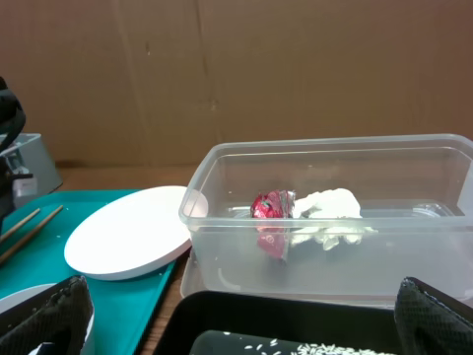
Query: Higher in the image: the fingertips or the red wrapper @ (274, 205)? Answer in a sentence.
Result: In the image, the red wrapper @ (274, 205) appears higher than the fingertips.
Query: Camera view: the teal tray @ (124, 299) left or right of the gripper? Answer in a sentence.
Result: Relative to the gripper, the teal tray @ (124, 299) is on the left.
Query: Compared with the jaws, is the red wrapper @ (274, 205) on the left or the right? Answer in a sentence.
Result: Relative to my fingers, the red wrapper @ (274, 205) is on my right.
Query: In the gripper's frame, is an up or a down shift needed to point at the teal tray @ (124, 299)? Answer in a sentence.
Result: To aim directly at the teal tray @ (124, 299), the end effector must shift, in its own frame, down.
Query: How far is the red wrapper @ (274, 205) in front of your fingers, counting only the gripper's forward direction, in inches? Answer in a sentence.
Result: The along-axis distance from the fingertips to the red wrapper @ (274, 205) works out to 11.1 inches.
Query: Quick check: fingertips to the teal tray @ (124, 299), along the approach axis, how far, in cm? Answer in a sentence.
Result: In the gripper's forward direction, the gap from the tips to the teal tray @ (124, 299) measures 18.1 centimetres.
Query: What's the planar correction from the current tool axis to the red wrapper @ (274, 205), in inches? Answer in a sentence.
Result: In the gripper's frame, pointing the fingers straight at the red wrapper @ (274, 205) calls for a shift of 1.6 inches to the right and 5.1 inches down.
